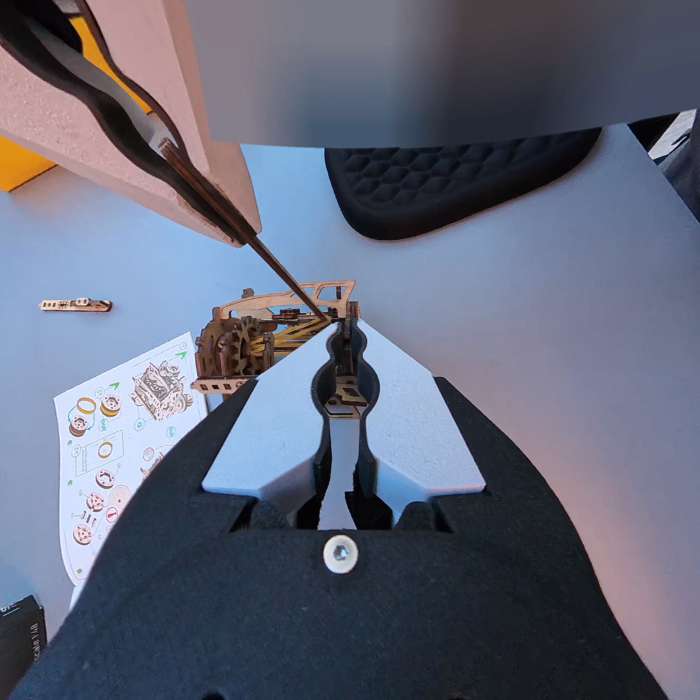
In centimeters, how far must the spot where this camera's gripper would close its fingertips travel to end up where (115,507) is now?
23.1

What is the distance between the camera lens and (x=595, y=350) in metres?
0.18

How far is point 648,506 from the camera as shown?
0.16 metres

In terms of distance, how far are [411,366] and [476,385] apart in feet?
0.35

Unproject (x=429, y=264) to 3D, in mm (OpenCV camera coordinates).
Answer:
(57, -61, 211)

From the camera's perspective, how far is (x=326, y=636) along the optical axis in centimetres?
4.2

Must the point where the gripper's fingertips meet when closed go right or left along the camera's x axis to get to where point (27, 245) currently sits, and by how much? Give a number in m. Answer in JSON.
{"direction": "left", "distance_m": 0.336}

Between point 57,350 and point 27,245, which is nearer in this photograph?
point 57,350

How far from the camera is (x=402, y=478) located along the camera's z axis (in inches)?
2.60

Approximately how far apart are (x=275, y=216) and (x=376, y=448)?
0.23 metres

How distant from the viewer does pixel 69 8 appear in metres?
0.10

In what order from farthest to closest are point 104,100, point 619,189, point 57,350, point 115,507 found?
point 57,350 → point 115,507 → point 619,189 → point 104,100

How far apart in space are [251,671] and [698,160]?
0.32m

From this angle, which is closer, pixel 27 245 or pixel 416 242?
pixel 416 242

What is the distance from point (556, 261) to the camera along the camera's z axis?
0.19 metres

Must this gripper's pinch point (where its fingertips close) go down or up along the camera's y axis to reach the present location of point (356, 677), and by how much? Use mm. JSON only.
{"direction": "down", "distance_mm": 57}

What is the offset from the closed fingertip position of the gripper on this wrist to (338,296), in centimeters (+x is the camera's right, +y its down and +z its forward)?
(-0.6, -1.5, 0.7)

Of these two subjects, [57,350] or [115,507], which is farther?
[57,350]

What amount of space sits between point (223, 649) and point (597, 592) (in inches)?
2.33

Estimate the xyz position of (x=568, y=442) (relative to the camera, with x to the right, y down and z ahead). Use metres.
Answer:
(0.128, 0.054, 0.172)

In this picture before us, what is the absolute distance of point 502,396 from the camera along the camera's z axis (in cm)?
18.4

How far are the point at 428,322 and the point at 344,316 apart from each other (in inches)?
2.96

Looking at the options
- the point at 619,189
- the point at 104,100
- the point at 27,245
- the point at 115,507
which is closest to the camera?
the point at 104,100

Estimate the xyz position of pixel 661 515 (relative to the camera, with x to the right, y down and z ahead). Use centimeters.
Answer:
(16.6, 8.8, 15.6)

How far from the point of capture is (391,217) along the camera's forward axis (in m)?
0.20

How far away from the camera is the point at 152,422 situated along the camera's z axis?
9.14 inches

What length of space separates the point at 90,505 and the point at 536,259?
37.3 centimetres
